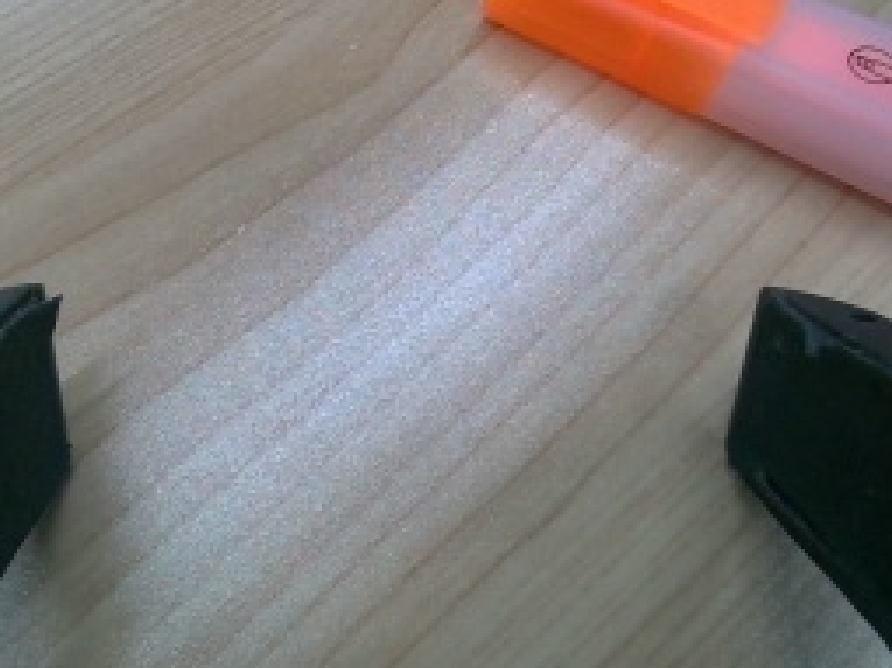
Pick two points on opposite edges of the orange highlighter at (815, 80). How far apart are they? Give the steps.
Real size ≈ 2.3 cm
Edge pixels: (783, 152), (846, 12)
Size in the image = √((846 - 783)² + (152 - 12)²) = 154 px
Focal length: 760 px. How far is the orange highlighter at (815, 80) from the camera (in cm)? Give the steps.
Distance = focal length · real size / size in the image = 760 · 2.3 / 154 = 11.4 cm
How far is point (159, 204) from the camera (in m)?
0.113
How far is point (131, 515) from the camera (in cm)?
9.5
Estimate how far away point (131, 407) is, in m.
0.101
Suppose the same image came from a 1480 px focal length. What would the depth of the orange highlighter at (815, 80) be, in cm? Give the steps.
Distance = focal length · real size / size in the image = 1480 · 2.3 / 154 = 22.1 cm
